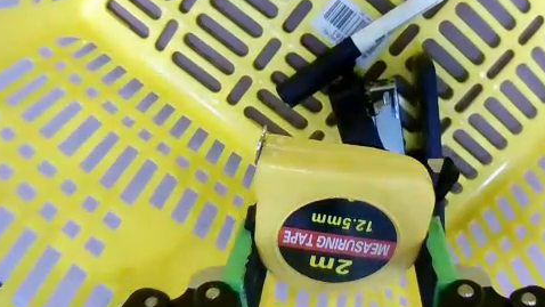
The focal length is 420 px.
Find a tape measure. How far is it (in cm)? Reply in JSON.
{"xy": [343, 210], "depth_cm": 11.6}
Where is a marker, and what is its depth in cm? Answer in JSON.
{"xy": [339, 58], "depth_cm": 21.1}
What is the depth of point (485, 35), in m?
0.225
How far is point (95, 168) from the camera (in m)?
0.159
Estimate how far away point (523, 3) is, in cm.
21.7
